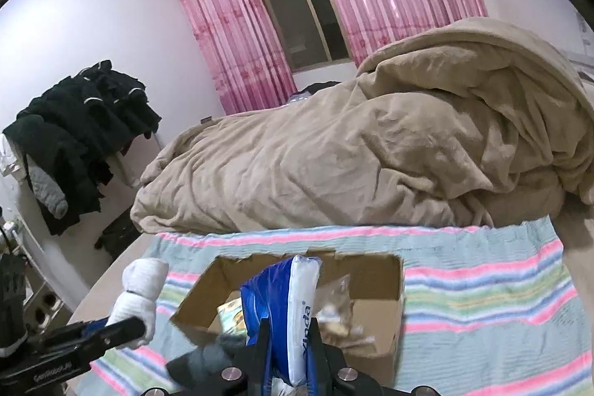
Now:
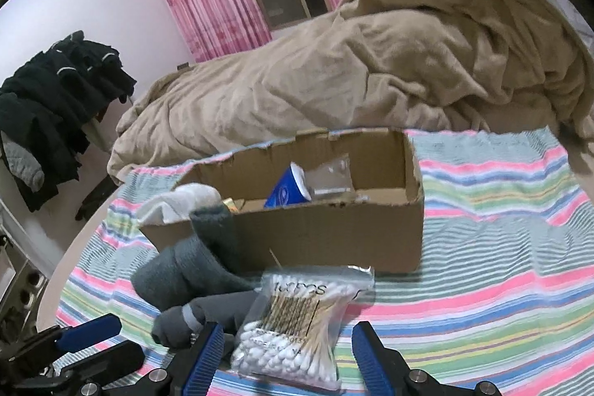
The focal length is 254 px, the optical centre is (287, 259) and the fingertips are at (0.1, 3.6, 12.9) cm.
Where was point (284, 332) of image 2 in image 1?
out of view
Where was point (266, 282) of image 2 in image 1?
[274, 386]
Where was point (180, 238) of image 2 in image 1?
[208, 342]
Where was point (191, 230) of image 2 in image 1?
[217, 343]
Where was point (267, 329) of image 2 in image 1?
out of view
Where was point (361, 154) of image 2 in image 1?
[361, 274]
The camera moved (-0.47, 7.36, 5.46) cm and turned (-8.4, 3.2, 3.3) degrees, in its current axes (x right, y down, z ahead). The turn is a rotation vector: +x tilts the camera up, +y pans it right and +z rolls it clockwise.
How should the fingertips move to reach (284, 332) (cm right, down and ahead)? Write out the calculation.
Match in image 1: out of view, so can't triangulate
Estimated depth ≈ 14.6 cm
Right of the camera = (x - centre x) · depth / focal length = (284 - 287) · 14.6 / 254 = -0.2 cm
Down from the camera = (y - centre y) · depth / focal length = (332 - 259) · 14.6 / 254 = 4.2 cm
Offset = (right, down, depth) - fingertips = (-0.2, 4.2, 14.6) - (0.1, 3.6, 12.9) = (-0.3, 0.6, 1.7) cm
If I closed now, would that point be between the fingertips? maybe
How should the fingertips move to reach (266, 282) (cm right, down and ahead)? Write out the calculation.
Match in image 1: (274, 386)
Lens distortion: too large to triangulate
Estimated depth ≈ 19.1 cm
Right of the camera = (x - centre x) · depth / focal length = (266 - 287) · 19.1 / 254 = -1.6 cm
Down from the camera = (y - centre y) · depth / focal length = (282 - 259) · 19.1 / 254 = 1.7 cm
Offset = (right, down, depth) - fingertips = (-1.6, 1.7, 19.1) - (0.1, 3.6, 12.9) = (-1.7, -1.9, 6.2) cm
If I closed now, would that point be between the fingertips? no
